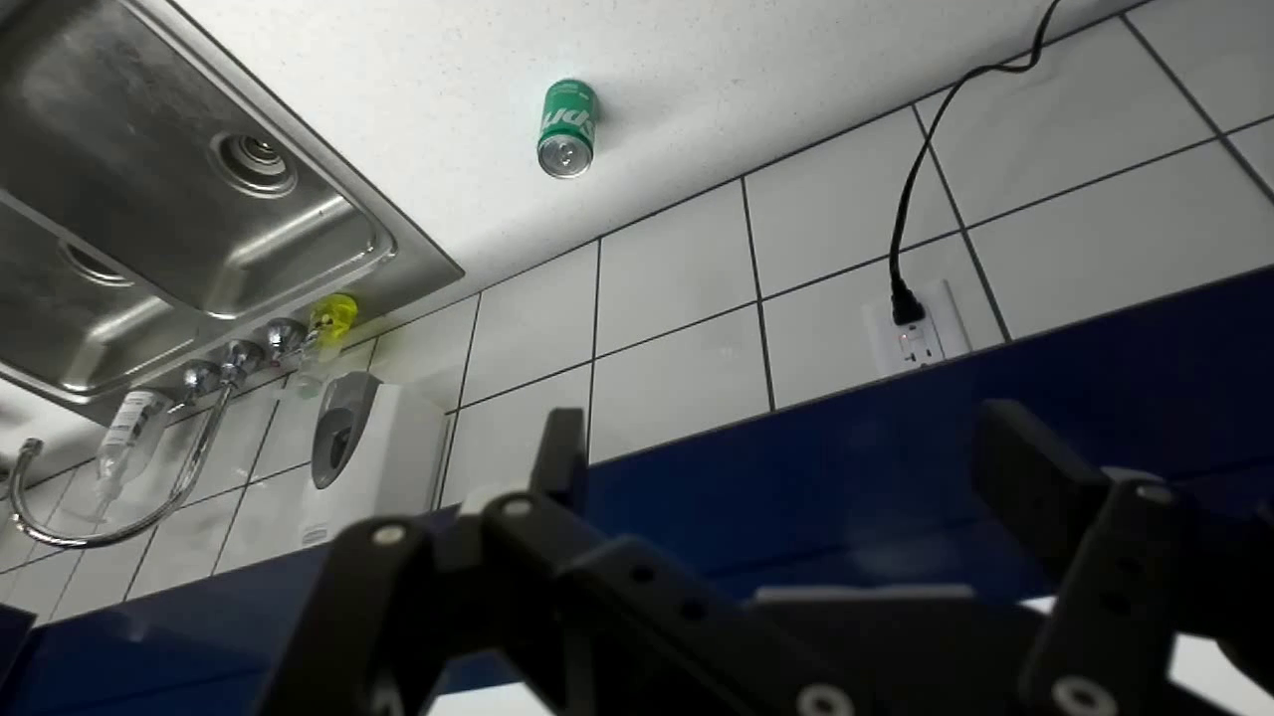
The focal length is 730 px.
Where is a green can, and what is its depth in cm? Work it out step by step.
Position in the image: (568, 125)
Edge pixels: (540, 126), (594, 131)
Span in pixels = √((594 - 540)² + (131 - 126)²) = 54 px
Actual span ≈ 5.3 cm
Depth = focal length · actual span / span in pixels = 730 · 5.3 / 54 = 71.6 cm
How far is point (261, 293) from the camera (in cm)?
104.6
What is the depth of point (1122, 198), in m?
0.591
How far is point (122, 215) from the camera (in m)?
1.022
